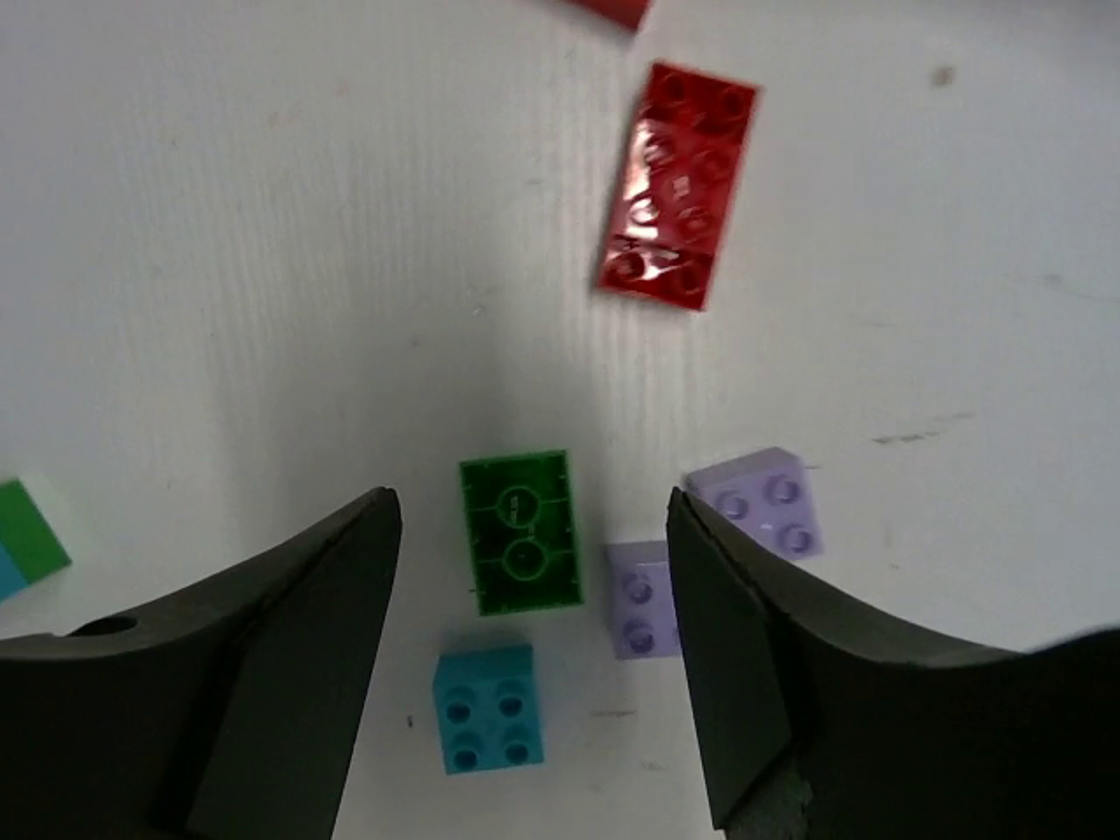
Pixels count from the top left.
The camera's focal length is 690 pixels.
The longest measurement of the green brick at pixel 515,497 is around 2 inches.
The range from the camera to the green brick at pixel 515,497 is 8 inches.
